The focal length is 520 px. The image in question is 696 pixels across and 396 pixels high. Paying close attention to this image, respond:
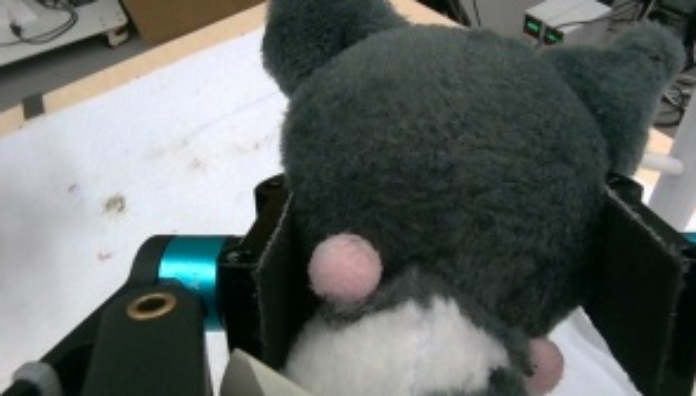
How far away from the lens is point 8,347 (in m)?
0.367

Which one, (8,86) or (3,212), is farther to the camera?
(8,86)

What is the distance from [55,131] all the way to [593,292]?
559 mm

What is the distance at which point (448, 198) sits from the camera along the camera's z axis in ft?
0.248

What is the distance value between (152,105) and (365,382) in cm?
52.6

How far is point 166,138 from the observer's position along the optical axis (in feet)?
1.630

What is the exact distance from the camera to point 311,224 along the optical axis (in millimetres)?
86

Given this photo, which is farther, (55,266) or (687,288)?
(55,266)

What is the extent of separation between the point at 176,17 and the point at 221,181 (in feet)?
5.653

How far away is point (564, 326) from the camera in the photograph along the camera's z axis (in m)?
0.313

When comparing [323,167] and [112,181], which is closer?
[323,167]

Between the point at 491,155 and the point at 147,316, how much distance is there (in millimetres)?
52

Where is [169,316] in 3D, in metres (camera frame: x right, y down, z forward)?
(-0.022, 0.015, 0.066)

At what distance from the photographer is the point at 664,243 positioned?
7.0 cm

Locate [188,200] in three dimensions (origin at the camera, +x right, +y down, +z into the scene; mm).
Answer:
(-131, 2, 437)

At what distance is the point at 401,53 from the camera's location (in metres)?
0.086

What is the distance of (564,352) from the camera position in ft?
0.989

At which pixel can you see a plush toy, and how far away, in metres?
(443, 174), 0.076 metres
